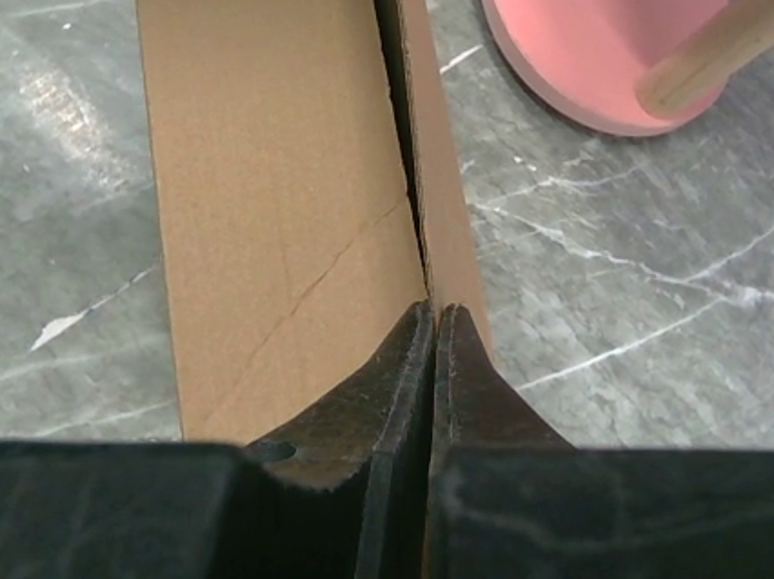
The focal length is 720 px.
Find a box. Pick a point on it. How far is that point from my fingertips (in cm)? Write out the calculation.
Where the fingertips would meet: at (437, 322), depth ≈ 14.9 cm
Box: at (313, 215), depth ≈ 17.9 cm
Forward = object depth − fingertip depth = 17.9 − 14.9 = 3.0 cm
Right of the fingertips ≈ -3.2 cm
Down from the fingertips ≈ -2.3 cm
Total distance = √(forward² + right² + down²) = √(3.0² + (-3.2)² + (-2.3)²) = 5.0 cm
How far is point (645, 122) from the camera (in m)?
0.43
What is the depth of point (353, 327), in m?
0.17
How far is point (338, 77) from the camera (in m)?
0.19
